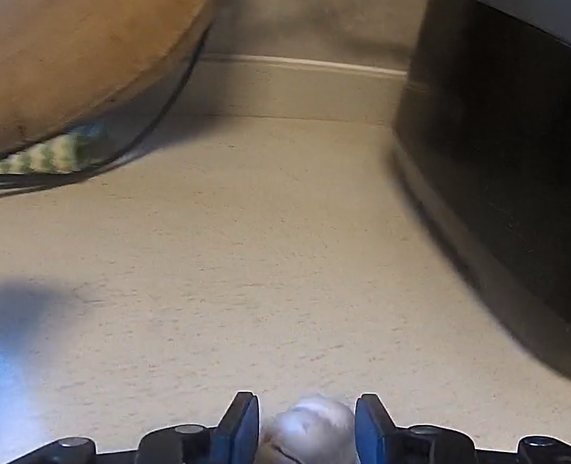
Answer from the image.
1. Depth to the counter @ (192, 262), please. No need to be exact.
12 in.
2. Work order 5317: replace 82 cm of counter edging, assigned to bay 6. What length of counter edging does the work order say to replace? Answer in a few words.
82 cm of edging
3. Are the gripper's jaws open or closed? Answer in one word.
Open
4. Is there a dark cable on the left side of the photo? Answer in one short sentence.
Yes, a dark cable curves across the left side.
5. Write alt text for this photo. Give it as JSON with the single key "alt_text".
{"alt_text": "A robot gripper with a whitish object between its dark fingers, above a pale speckled surface with a large black object on the right and a rounded brown object at the upper left."}
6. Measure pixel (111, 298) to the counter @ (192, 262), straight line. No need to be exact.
2 in.
